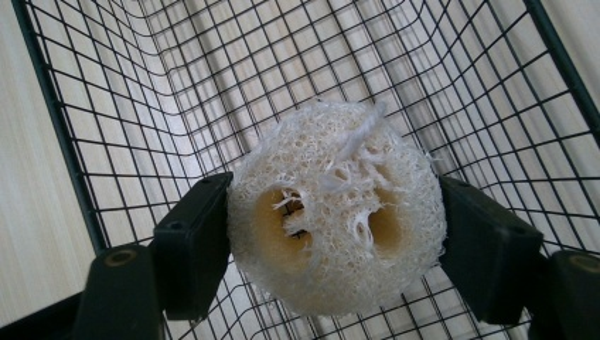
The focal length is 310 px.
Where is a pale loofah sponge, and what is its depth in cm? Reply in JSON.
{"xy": [336, 230], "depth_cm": 7.2}
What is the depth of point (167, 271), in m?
0.066
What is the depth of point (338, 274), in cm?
7.3
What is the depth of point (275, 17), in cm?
17.5
